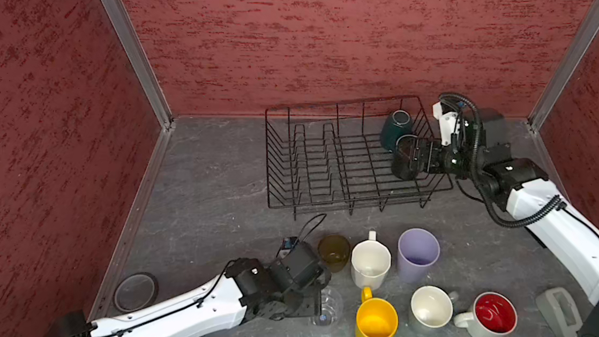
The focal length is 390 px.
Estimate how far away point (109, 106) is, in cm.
97.3
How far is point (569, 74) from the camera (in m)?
1.113
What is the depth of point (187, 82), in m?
1.168
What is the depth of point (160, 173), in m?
1.116
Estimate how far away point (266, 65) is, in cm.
111.7
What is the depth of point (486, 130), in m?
0.624
